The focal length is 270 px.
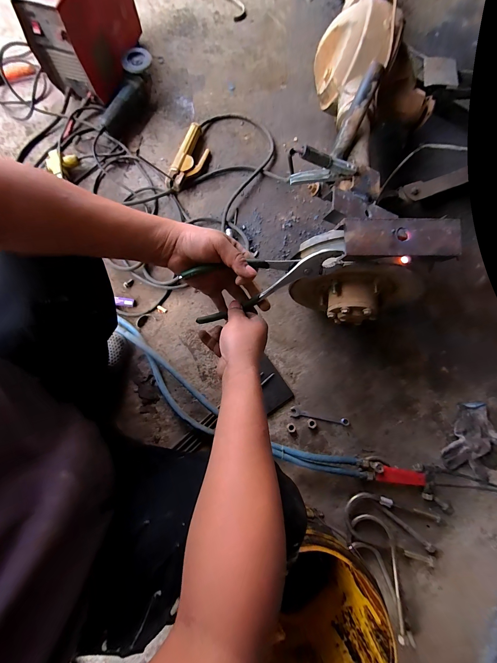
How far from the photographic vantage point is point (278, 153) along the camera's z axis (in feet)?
2.834

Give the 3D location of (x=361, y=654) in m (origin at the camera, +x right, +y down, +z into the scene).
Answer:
(0.190, 0.540, 0.445)

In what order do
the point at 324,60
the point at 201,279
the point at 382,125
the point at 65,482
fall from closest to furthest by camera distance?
the point at 65,482 < the point at 201,279 < the point at 324,60 < the point at 382,125

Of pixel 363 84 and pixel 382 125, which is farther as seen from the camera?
pixel 382 125

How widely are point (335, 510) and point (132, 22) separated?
1.575 m

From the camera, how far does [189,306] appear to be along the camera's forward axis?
77.0 cm

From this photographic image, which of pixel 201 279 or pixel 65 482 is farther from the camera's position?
pixel 201 279

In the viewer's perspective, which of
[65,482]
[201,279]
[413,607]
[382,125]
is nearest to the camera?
[65,482]

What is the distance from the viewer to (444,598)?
26.53 inches

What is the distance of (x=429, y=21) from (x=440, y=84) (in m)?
0.624

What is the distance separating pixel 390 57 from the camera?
2.162ft

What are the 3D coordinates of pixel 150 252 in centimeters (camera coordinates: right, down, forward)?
(-13.3, -10.7, 36.1)

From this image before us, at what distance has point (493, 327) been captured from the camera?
73.1 centimetres

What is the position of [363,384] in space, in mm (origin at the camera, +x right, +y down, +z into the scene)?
(315, 146, 727)

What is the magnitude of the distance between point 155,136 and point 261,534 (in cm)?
109.2

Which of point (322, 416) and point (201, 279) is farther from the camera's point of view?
point (322, 416)

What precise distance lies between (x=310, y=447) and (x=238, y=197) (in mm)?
758

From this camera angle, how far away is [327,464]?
0.651m

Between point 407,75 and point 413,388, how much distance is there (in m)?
0.855

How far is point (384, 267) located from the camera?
48.1 cm

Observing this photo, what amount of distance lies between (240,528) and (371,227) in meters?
0.450

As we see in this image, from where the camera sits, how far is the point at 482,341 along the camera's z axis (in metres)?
0.729

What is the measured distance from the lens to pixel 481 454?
66.3 cm
